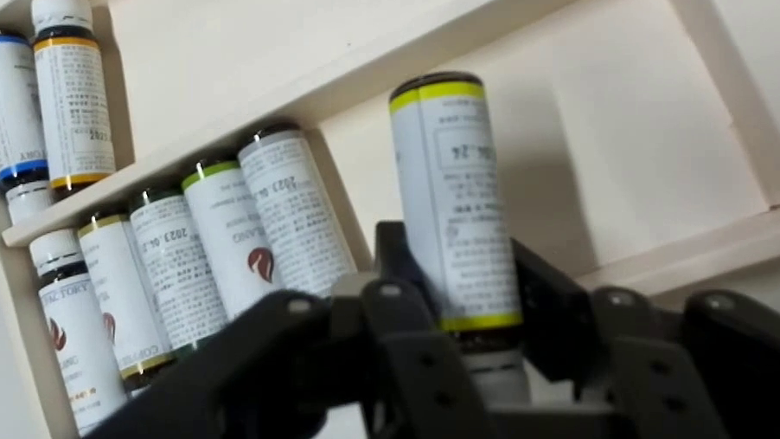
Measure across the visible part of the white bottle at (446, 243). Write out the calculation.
Real size: about 2.3 cm
Opposite edges: (409, 250), (508, 233)
Size in the image = sqrt((508 - 409)^2 + (250 - 233)^2) = 100 px
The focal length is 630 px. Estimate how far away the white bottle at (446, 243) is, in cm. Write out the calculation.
Distance = focal length * real size / size in the image = 630 * 2.3 / 100 = 14.5 cm
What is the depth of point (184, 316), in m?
0.22
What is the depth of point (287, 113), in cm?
21.4
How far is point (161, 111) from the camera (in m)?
0.25
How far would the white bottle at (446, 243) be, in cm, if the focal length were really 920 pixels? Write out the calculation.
Distance = focal length * real size / size in the image = 920 * 2.3 / 100 = 21.2 cm
